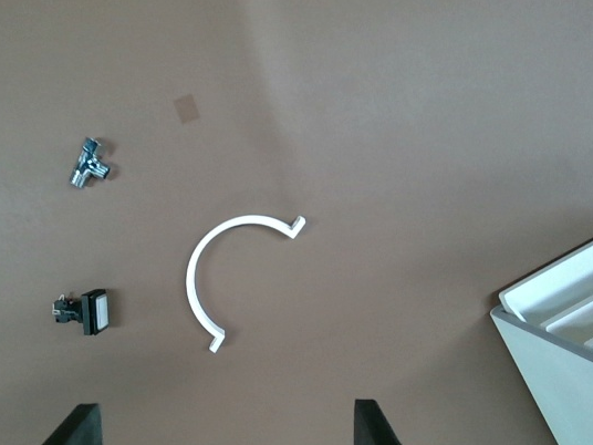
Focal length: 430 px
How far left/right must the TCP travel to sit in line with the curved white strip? right: 5.2 centimeters
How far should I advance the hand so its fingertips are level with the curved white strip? 36.8 centimeters
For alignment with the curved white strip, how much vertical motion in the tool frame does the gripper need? up: 5.0 centimeters
